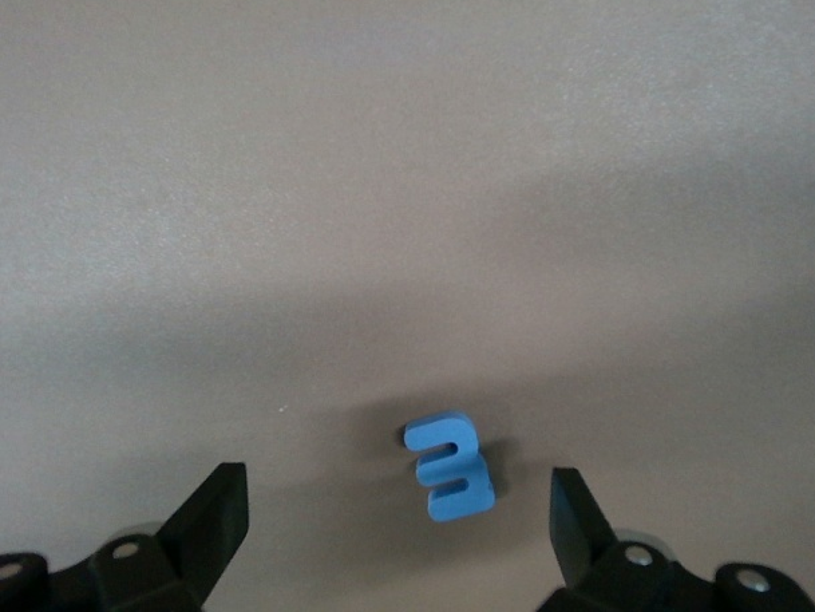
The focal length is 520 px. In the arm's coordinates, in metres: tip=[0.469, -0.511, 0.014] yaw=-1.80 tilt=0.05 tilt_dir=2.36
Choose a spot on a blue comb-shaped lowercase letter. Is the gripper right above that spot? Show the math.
Blue comb-shaped lowercase letter: at (454, 468)
Going straight down, the gripper lands at: (405, 461)
Error right in the picture: about 0.017 m
Error up in the picture: about 0.000 m
Picture right, in the arm's axes = (cos(yaw), sin(yaw)) = (cos(-1.80), sin(-1.80)) = (-0.227, -0.974)
Picture up, in the arm's axes = (-sin(yaw), cos(yaw)) = (0.974, -0.227)
Move = error right * picture right + error up * picture up = 0.017 * (-0.227, -0.974) + 0.000 * (0.974, -0.227) = (-0.004, -0.017) m
Target = tip + move = (0.469, -0.511) + (-0.004, -0.017) = (0.465, -0.528) m
Distance to move = sqrt((-0.004)^2 + (-0.017)^2) = 0.017 m
Lined up (within 0.02 m)? 0.017 < 0.02, so yes
